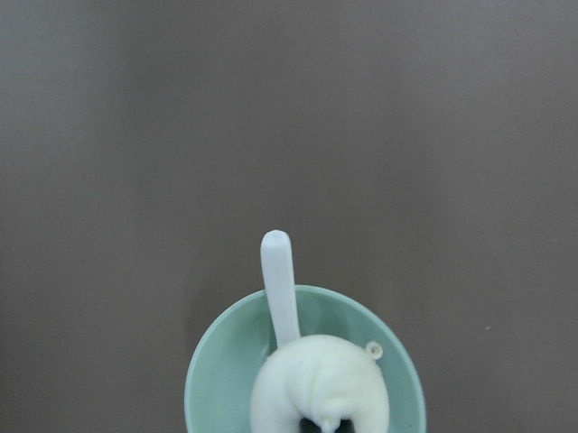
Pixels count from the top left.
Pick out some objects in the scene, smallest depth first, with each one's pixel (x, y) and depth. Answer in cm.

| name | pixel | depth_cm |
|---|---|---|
| white round plush toy | [324, 380] | 20.8 |
| light green bowl | [224, 366] | 27.0 |

